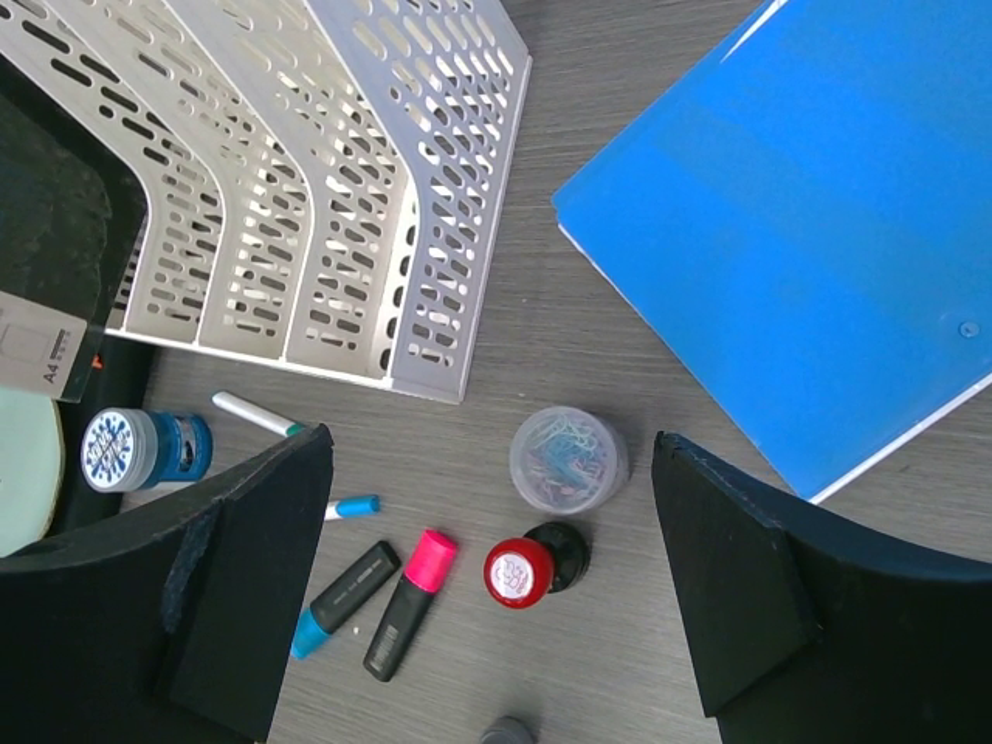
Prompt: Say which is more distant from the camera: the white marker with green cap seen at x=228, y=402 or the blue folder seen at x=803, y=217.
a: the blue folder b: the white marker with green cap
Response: b

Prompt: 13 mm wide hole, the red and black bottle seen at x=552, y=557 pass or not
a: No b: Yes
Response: a

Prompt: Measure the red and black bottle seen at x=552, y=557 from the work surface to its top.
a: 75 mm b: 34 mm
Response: a

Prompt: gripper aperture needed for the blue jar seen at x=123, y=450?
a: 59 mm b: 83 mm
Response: a

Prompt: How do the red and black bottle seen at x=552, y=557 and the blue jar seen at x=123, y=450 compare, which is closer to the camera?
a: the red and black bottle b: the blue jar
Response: a

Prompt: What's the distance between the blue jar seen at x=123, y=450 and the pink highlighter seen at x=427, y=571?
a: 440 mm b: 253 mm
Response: b

